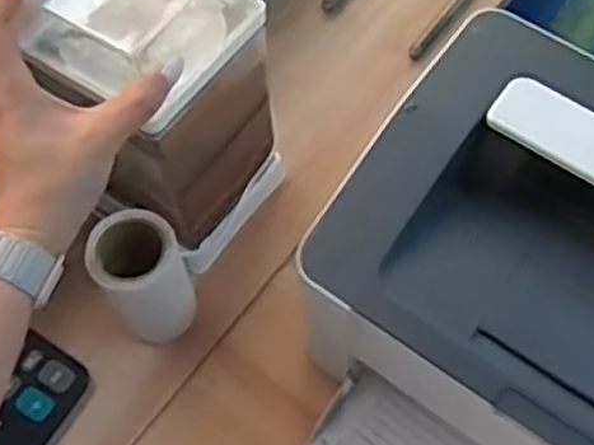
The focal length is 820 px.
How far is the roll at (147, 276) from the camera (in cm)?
55.4
